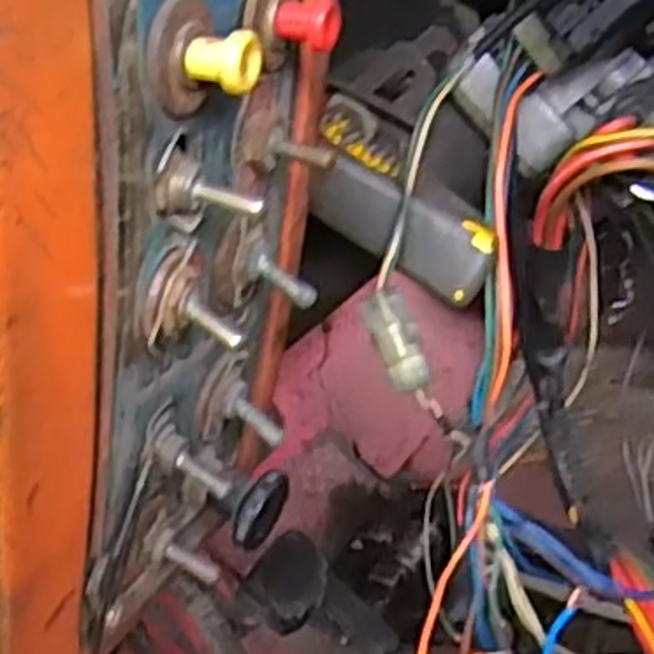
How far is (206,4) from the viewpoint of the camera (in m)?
0.237

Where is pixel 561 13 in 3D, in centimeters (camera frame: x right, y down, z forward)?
(7.4, -9.9, 33.8)

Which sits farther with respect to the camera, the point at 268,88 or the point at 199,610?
the point at 199,610

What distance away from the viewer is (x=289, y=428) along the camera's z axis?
1.136m

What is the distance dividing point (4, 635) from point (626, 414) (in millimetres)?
1267

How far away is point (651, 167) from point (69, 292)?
0.216m

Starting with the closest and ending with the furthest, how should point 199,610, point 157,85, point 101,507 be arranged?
1. point 157,85
2. point 101,507
3. point 199,610

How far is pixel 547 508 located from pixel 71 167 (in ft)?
3.544

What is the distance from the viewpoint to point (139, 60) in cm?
21.7

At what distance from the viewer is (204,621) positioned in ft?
1.552

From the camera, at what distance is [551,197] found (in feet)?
1.194

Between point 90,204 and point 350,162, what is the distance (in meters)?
0.163

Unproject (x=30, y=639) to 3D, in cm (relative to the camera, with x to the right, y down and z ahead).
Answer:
(-7.6, 8.0, 24.5)

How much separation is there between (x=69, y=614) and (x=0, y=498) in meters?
0.068

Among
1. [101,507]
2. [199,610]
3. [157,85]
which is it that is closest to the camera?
[157,85]

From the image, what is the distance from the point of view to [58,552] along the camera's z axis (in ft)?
0.797

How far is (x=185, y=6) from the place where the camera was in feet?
0.736

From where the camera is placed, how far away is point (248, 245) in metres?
0.281

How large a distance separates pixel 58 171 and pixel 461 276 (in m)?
0.181

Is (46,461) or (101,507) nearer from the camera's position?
(46,461)

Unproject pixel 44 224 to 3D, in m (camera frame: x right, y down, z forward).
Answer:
(-0.056, -0.020, 0.196)

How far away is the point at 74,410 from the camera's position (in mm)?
229

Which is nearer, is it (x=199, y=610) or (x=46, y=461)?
(x=46, y=461)
